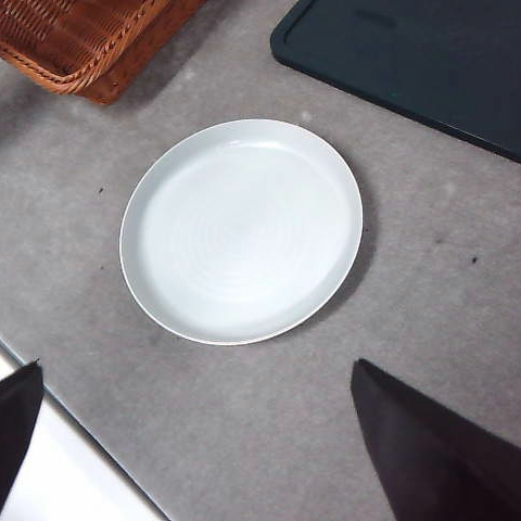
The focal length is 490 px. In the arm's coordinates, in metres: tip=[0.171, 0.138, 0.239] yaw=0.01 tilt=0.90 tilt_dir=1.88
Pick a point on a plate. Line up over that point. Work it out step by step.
Plate: at (243, 221)
Going straight down, the gripper lands at: (315, 457)
Gap right in the picture: about -0.036 m
Gap up in the picture: about 0.169 m
Picture right, in the arm's axes = (cos(yaw), sin(yaw)) = (cos(0.01), sin(0.01)) = (1.000, 0.010)
Picture up, in the arm's axes = (-sin(yaw), cos(yaw)) = (-0.010, 1.000)
Move = gap right * picture right + gap up * picture up = -0.036 * (1.000, 0.010) + 0.169 * (-0.010, 1.000) = (-0.038, 0.169) m
New position = tip + move = (0.171, 0.138) + (-0.038, 0.169) = (0.133, 0.307) m
Length of the move = sqrt((-0.038)^2 + 0.169^2) = 0.173 m
Already lined up (within 0.02 m)? 0.173 >= 0.02, so no
